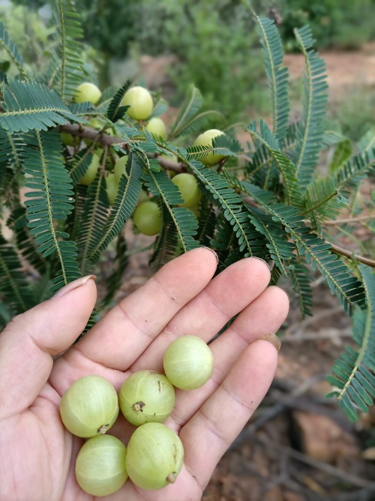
Prompt: Can you estimate how far point [235, 345] is from the green gooseberry fruit located at [154, 456]? (in centimetres)
Response: ~6.6 centimeters

Prompt: Depth reading at the green gooseberry fruit located at [154, 456]? (in centimetres)
Response: ~22.0 centimeters

Prompt: What distance is point [5, 366] from the camera at? (in centimetres)
Response: ~22.5 centimeters

Prompt: How far off is point [235, 345] from whoever took this picture? (in centimetres)
Response: ~26.2 centimeters

Prompt: Please tell me the depth of point [1, 278] as seen from the camera. (in centimetres)
Response: ~27.7 centimeters

